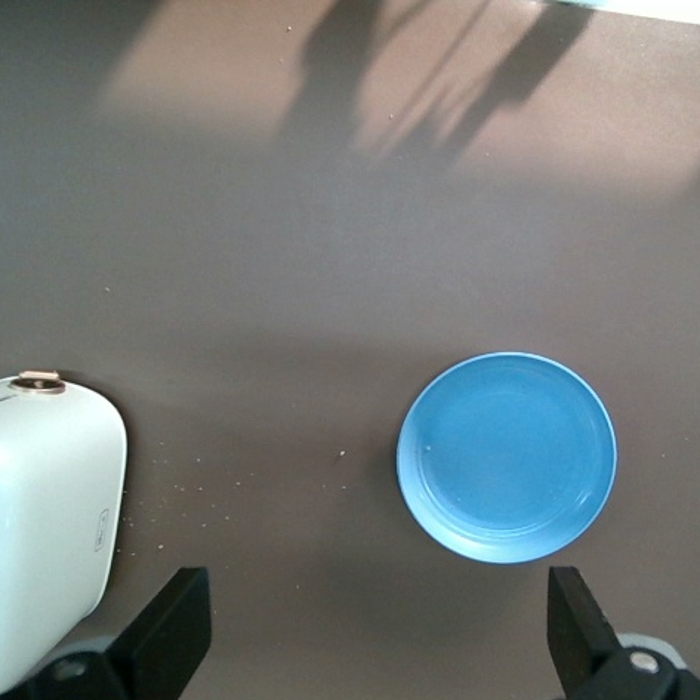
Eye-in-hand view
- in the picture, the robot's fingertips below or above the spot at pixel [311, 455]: below
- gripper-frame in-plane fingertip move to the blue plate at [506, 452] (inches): right by 3.6, down by 2.1
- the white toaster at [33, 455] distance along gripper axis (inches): 9.2
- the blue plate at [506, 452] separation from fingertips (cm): 38.3
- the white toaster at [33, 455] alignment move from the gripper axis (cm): left by 26.0, down by 2.4
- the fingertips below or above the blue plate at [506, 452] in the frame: below
